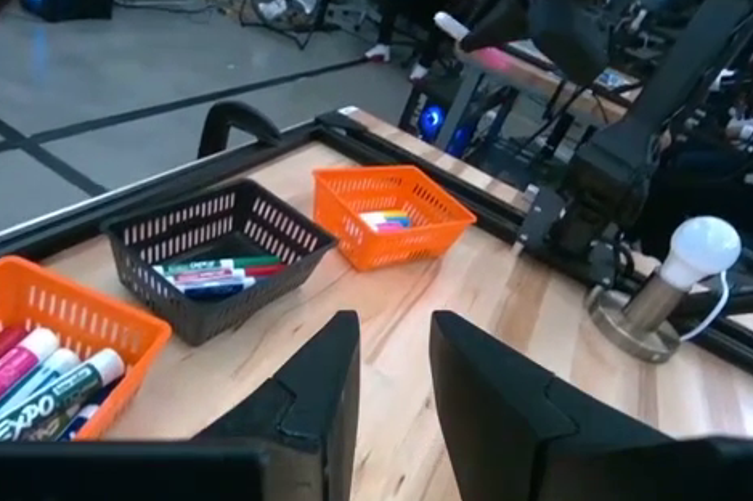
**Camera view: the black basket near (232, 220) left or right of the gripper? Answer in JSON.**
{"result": "left"}

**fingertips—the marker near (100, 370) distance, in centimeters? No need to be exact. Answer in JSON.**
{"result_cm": 24}

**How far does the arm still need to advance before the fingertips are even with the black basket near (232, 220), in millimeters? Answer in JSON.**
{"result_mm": 363}

